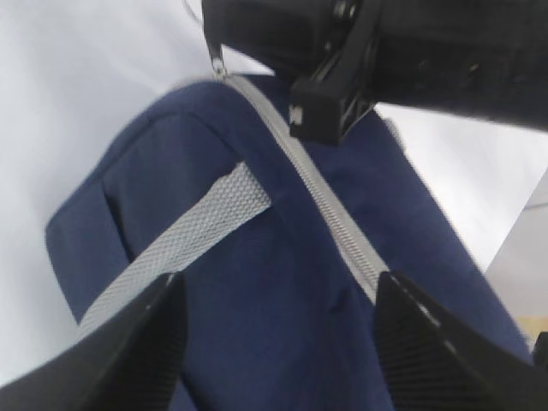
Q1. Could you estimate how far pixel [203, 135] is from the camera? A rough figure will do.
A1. about 183 millimetres

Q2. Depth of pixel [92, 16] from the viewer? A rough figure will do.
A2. about 372 millimetres

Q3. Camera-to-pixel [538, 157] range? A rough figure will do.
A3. about 659 millimetres

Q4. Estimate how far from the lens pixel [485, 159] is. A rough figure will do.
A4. about 592 millimetres

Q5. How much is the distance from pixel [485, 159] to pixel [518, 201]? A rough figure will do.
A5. about 81 millimetres

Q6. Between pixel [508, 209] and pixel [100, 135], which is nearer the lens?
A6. pixel [100, 135]

